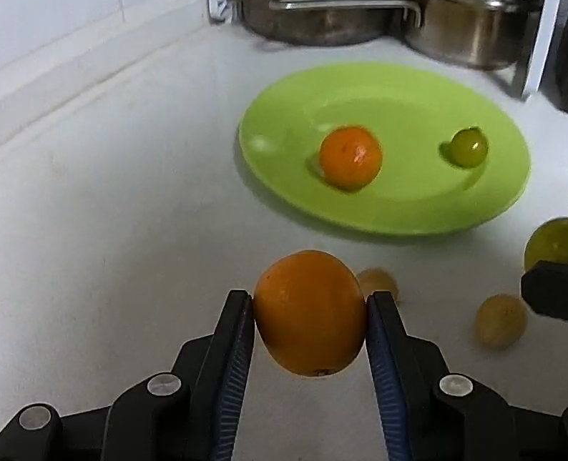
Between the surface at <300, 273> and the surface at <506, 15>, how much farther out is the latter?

0.265 m

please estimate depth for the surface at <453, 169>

0.302 m

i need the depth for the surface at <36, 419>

0.070 m

